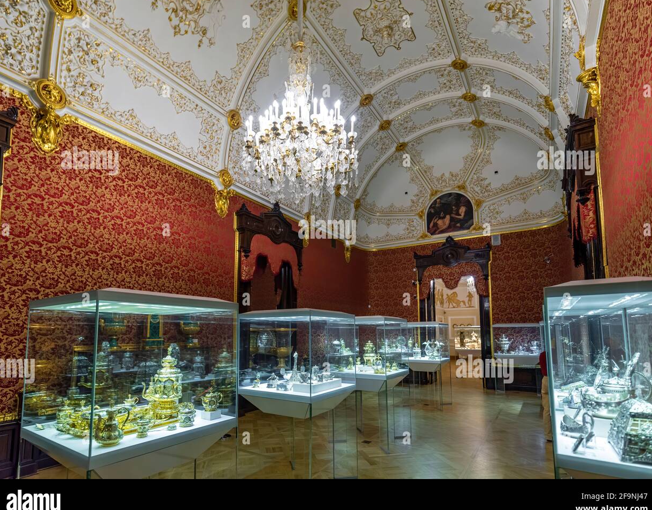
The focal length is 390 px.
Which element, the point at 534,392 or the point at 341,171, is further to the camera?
the point at 534,392

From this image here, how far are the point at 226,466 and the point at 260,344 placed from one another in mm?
1659

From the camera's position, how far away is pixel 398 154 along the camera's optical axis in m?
13.8

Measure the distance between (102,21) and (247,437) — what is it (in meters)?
6.77

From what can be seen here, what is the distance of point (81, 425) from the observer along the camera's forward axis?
9.50 ft

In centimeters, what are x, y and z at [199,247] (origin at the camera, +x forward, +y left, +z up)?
(774, 251, 15)

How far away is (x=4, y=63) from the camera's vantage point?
16.1 feet

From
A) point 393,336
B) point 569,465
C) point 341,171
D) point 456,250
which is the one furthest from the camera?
point 456,250

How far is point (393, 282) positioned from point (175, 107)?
9740 millimetres

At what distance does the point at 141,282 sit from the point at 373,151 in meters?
8.84

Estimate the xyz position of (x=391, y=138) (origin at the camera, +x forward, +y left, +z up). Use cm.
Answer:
(1273, -214, 383)

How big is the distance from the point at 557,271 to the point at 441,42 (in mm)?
7455

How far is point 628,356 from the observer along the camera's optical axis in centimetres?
203

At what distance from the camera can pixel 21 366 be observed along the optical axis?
482 centimetres

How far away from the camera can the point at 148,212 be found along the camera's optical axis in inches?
268

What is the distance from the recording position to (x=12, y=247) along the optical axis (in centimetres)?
487

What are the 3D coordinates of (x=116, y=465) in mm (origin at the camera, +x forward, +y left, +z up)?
(2765, 1489, -1499)

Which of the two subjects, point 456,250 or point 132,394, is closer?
point 132,394

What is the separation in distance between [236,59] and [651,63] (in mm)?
6975

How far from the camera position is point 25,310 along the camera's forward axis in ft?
16.1

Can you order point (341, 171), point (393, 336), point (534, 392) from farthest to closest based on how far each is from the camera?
point (534, 392)
point (393, 336)
point (341, 171)

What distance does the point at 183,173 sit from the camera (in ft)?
24.7

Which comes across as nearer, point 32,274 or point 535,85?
point 32,274
